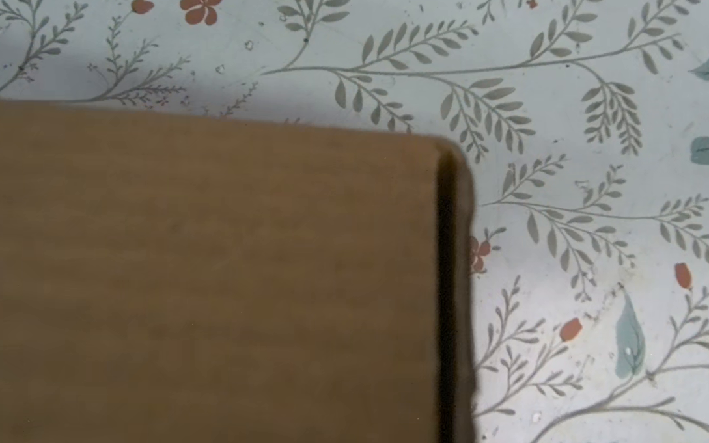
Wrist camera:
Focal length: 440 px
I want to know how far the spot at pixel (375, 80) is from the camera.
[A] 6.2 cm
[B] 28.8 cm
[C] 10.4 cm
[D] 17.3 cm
D
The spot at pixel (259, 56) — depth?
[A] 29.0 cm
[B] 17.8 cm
B
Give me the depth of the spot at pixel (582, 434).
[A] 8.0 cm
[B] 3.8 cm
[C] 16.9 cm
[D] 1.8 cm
C
